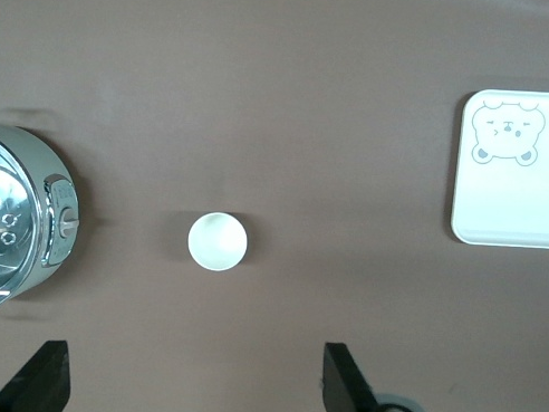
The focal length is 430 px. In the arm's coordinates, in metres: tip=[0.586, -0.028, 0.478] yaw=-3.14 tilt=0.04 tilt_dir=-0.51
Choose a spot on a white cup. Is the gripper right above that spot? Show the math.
White cup: pixel (218, 236)
Spot straight below the gripper: (227, 228)
Error right in the image: about -0.012 m
Error up in the image: about -0.010 m
Image right, in the arm's axes = (cos(yaw), sin(yaw)) = (cos(-3.14), sin(-3.14)) = (-1.000, -0.002)
Image up, in the arm's axes = (-sin(yaw), cos(yaw)) = (0.002, -1.000)
Move = error right * image right + error up * image up = -0.012 * (-1.000, -0.002) + (-0.010) * (0.002, -1.000) = (0.012, 0.010) m
New position = tip + move = (0.586, -0.028) + (0.012, 0.010) = (0.598, -0.018) m
Distance to move = sqrt(0.012^2 + 0.010^2) = 0.016 m
Lined up (within 0.02 m)? 0.016 < 0.02, so yes
